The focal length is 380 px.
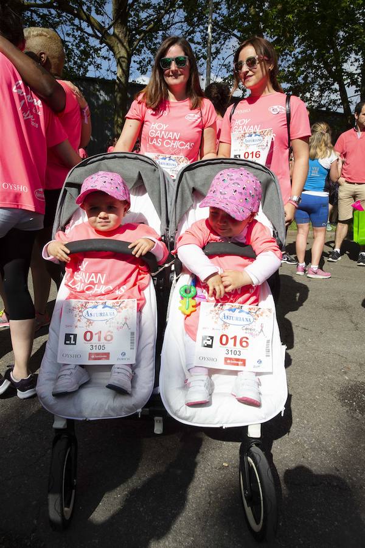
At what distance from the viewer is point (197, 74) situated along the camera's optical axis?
2984 mm

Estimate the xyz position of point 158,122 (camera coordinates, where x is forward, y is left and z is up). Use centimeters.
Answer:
(291, 19, 117)

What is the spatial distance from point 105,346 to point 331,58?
1263cm

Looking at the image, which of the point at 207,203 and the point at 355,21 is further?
the point at 355,21

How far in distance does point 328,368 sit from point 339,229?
12.3 feet

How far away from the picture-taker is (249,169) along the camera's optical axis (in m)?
2.61

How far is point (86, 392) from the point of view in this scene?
186 cm

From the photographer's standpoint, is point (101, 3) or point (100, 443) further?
point (101, 3)

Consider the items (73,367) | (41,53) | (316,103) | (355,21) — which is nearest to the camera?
(73,367)

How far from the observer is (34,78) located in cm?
214

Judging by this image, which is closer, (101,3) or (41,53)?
(41,53)

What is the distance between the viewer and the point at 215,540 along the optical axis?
162 cm

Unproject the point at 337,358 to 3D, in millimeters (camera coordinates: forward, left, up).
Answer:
(3166, -1304, -710)

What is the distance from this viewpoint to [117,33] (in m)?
10.3

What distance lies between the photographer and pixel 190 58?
2912 millimetres

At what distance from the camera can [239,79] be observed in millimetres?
3033

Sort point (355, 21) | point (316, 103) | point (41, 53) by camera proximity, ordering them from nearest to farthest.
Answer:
point (41, 53) → point (355, 21) → point (316, 103)

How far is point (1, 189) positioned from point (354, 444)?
249cm

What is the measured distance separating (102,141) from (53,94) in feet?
44.1

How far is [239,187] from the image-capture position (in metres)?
2.19

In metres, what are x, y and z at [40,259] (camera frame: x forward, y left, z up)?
(3.22, 1.22, 0.12)

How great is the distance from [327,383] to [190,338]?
4.27ft

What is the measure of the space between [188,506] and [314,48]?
43.6ft
